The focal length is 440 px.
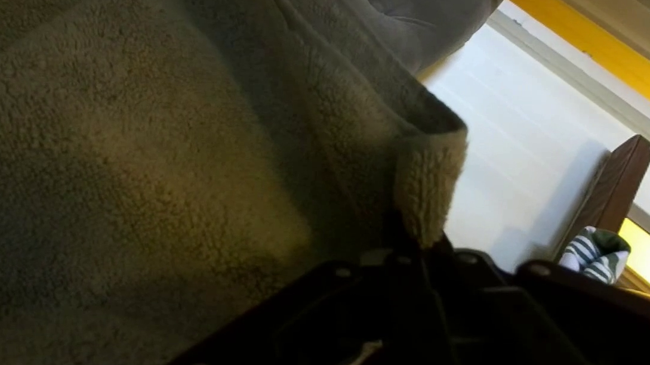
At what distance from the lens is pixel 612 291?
10.8 centimetres

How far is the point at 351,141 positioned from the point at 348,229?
34 millimetres

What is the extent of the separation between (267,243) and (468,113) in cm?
67.1

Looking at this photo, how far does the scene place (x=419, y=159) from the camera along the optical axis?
144 millimetres

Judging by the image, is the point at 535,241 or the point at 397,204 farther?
the point at 535,241

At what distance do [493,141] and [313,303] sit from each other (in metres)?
0.706

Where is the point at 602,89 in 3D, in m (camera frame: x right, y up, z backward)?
(0.562, 0.189, -0.877)

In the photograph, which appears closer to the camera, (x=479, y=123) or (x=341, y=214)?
(x=341, y=214)

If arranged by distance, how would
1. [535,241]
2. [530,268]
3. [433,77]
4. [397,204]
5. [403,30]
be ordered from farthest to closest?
[433,77]
[535,241]
[403,30]
[397,204]
[530,268]

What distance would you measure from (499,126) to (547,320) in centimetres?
73.5

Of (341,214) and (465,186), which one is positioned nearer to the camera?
(341,214)

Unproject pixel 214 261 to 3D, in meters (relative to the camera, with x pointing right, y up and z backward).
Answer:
(-0.040, -0.028, -0.158)

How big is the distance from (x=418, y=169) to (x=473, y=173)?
588mm

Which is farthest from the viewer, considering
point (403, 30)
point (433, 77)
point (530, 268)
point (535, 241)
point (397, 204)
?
point (433, 77)

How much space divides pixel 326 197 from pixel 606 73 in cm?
95.6

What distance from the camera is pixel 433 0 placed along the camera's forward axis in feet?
1.895

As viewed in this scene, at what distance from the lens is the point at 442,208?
0.140m

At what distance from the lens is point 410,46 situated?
0.551m

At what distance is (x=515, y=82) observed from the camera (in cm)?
84.3

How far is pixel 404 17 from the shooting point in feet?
1.827

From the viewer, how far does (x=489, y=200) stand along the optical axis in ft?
2.214

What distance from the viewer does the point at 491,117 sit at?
773 millimetres

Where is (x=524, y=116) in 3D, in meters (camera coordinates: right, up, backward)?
(0.368, 0.121, -0.799)
